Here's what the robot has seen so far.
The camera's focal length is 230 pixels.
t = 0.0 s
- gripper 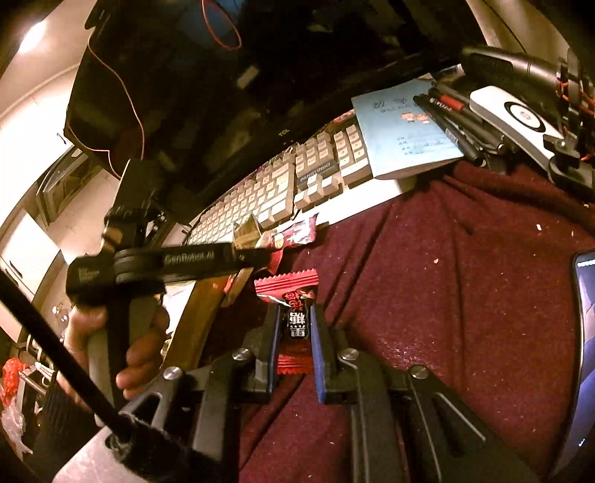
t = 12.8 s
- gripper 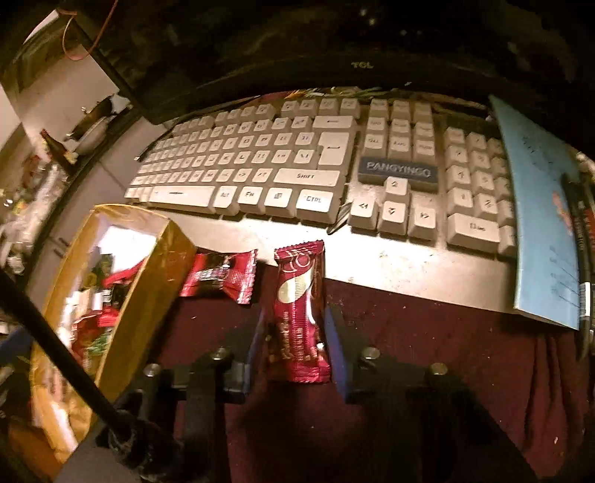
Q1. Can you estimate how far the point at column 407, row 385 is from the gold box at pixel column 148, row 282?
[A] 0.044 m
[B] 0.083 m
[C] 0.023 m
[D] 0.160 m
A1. [D]

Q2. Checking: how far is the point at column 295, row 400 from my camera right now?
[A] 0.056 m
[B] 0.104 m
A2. [B]

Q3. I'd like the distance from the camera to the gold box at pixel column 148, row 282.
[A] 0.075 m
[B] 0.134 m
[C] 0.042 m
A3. [B]

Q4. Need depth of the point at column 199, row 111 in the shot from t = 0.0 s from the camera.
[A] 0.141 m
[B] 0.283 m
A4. [B]

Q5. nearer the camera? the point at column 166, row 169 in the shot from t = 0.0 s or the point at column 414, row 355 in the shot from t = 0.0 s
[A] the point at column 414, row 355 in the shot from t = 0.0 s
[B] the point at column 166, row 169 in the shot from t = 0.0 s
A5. [A]

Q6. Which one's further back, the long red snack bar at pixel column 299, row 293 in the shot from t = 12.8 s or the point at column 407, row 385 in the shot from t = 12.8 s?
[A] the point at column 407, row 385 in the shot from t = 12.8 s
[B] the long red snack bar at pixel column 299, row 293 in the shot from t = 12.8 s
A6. [B]

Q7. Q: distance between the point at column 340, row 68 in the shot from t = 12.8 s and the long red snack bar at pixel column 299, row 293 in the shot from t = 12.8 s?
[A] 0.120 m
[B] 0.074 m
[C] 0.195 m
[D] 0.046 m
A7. [C]

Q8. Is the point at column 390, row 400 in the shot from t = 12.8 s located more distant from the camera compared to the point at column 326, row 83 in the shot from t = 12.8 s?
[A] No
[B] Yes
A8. [A]

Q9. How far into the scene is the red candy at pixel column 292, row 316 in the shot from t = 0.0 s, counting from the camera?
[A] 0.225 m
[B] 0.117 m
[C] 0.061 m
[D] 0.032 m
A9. [B]

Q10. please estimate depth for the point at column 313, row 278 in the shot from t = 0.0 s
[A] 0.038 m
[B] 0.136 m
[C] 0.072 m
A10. [B]

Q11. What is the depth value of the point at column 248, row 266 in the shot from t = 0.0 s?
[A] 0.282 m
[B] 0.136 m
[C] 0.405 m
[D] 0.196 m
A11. [D]

